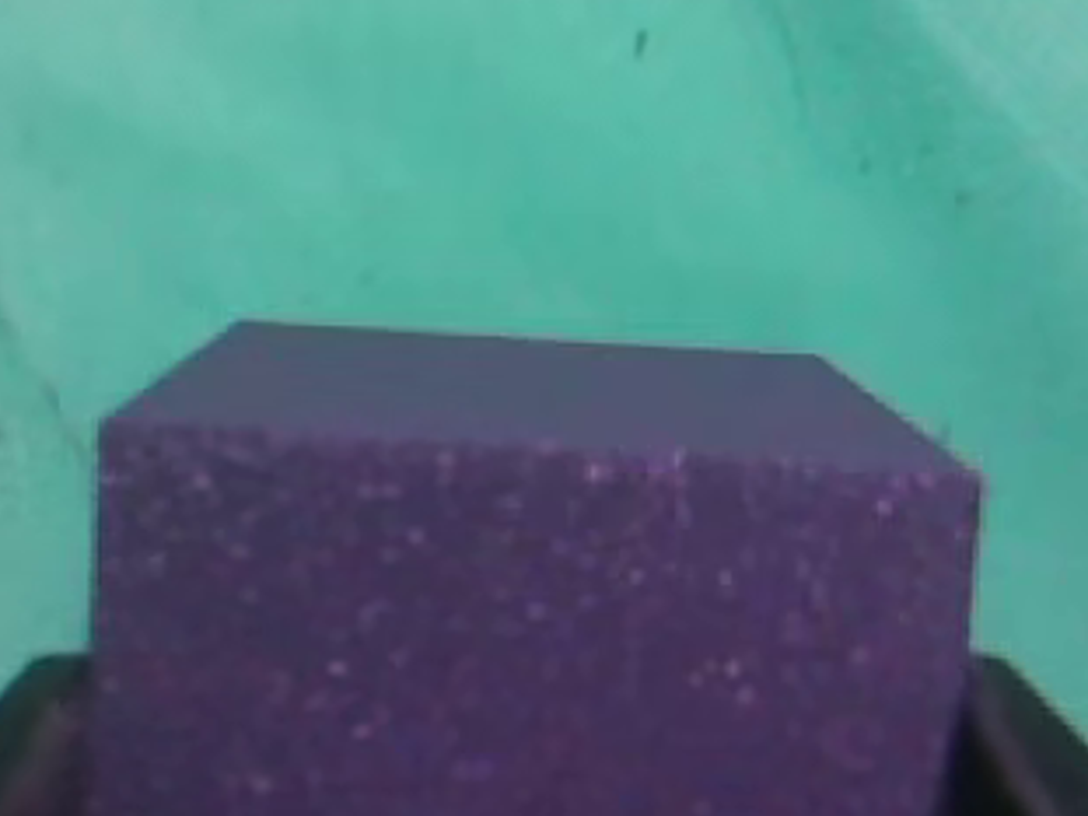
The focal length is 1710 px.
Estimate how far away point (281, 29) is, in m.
0.168
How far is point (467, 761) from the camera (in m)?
0.113
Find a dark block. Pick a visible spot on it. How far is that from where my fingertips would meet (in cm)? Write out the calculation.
Where the fingertips would meet: at (498, 658), depth ≈ 12.1 cm
Dark block: at (533, 667), depth ≈ 11.2 cm
Ahead = object depth − fingertip depth = 11.2 − 12.1 = -0.9 cm
Right of the fingertips ≈ 0.2 cm
Down from the fingertips ≈ -0.1 cm
Distance = √(ahead² + right² + down²) = √((-0.9)² + 0.2² + (-0.1)²) = 0.9 cm
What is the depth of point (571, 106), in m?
0.169
